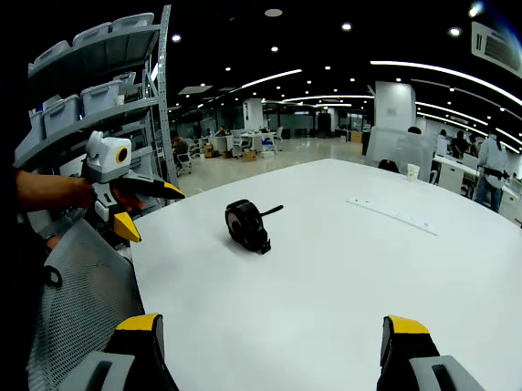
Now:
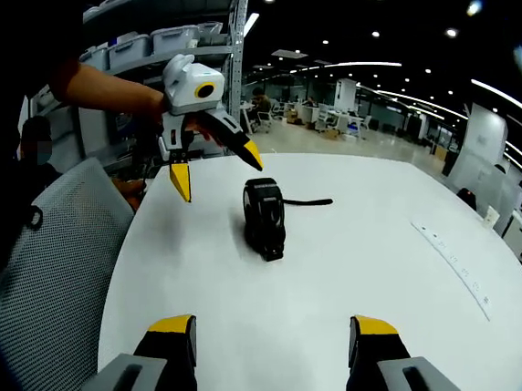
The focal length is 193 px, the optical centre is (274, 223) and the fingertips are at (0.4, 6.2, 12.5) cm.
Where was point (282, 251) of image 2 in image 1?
[269, 244]
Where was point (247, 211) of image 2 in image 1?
[234, 227]
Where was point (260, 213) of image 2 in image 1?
[248, 223]
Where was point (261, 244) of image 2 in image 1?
[254, 243]
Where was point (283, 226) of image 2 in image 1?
[263, 228]
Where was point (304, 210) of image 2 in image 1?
[266, 218]
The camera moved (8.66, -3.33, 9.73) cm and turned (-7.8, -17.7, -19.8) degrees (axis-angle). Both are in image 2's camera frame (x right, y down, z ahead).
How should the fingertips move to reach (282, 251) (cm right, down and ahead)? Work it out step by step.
Match in image 1: (269, 244)
Lens distortion: small
With the camera's turn undone = (269, 244) rotated by (7.8, 17.7, 19.8) degrees = (326, 226)
Shift in x = 326 - 282 = 44 px
Pixels from centre = 326 - 274 = 52 px
Depth = (focal length * move right - pixels from centre * move ahead) / shift = (193 * 8.66 - 52 * 9.73) / 44 = (1671.38 - 505.96) / 44 = 1165.42 / 44 = 26.5 cm
Right of the camera = (x - centre x) * depth / focal length = (282 - 274) * 26.5 / 193 = 1.1 cm
Down from the camera = (y - centre y) * depth / focal length = (251 - 223) * 26.5 / 193 = 3.8 cm
Offset = (right, down, depth) - fingertips = (1.1, 3.8, 26.5) - (0.4, 6.2, 12.5) = (0.7, -2.4, 14.0) cm
Between the fingers? no
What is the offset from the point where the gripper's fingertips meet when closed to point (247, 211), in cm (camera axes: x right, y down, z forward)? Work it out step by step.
Match in image 1: (234, 227)
Lens distortion: small
With the camera's turn undone = (234, 227) rotated by (7.8, 17.7, 19.8) degrees = (299, 198)
Shift in x = 299 - 247 = 52 px
Pixels from centre = 299 - 274 = 25 px
Depth = (focal length * move right - pixels from centre * move ahead) / shift = (193 * 8.66 - 25 * 9.73) / 52 = (1671.38 - 243.25) / 52 = 1428.13 / 52 = 27.5 cm
Right of the camera = (x - centre x) * depth / focal length = (247 - 274) * 27.5 / 193 = -3.8 cm
Down from the camera = (y - centre y) * depth / focal length = (211 - 223) * 27.5 / 193 = -1.7 cm
Offset = (right, down, depth) - fingertips = (-3.8, -1.7, 27.5) - (0.4, 6.2, 12.5) = (-4.2, -7.9, 15.0) cm
Between the fingers? no
